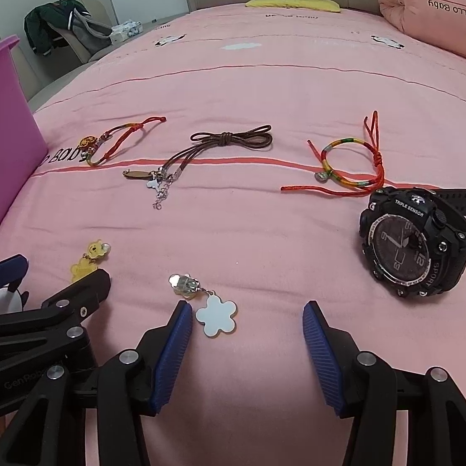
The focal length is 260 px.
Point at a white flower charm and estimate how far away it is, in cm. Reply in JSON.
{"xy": [215, 315], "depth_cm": 11.8}
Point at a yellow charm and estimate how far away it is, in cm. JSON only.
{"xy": [85, 266], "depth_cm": 14.3}
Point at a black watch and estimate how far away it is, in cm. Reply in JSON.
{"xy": [420, 240], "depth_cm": 9.6}
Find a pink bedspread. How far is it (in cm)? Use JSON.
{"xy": [245, 432], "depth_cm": 9.0}
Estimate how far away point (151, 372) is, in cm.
7.1
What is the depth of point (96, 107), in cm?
29.7
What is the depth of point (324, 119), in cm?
20.8
